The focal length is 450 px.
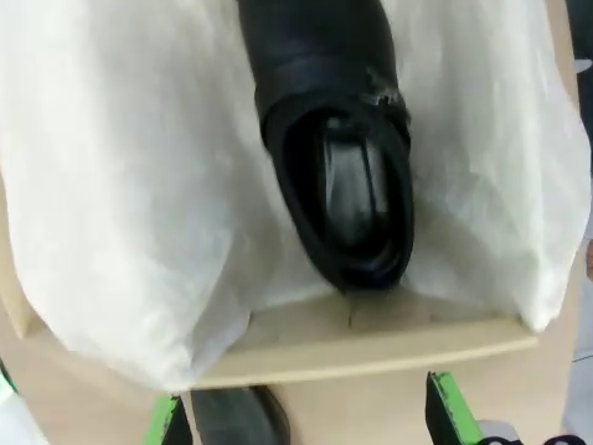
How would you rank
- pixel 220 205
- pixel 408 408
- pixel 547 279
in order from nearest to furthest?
pixel 547 279, pixel 220 205, pixel 408 408

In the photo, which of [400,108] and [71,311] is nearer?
[400,108]

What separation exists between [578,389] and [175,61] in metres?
1.67

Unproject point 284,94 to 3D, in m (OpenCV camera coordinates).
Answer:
(-0.006, -0.065, 0.223)

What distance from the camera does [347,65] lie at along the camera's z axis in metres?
0.23

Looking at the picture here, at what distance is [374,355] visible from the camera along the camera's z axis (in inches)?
9.52

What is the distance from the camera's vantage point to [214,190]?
275mm

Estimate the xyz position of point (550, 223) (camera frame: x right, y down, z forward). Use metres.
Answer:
(0.132, 0.000, 0.210)

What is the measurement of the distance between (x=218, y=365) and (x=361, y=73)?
184 mm

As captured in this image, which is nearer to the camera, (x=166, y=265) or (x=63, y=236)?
(x=166, y=265)

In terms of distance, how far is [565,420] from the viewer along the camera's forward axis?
4.455ft

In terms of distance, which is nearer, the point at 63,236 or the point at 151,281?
the point at 151,281

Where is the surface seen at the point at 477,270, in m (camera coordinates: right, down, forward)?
(0.110, 0.029, 0.260)

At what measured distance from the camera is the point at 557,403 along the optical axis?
1.206 feet

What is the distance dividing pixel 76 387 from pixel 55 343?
0.06m

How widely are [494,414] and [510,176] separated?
28.3 cm

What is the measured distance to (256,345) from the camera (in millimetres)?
278

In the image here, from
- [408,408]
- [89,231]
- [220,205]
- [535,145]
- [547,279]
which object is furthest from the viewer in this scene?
[408,408]

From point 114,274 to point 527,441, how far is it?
42.0 centimetres

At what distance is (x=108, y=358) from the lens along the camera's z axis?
0.28 m

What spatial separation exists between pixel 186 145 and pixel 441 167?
157 mm

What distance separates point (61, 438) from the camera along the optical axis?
0.45 metres

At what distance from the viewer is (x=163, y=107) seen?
0.24 metres
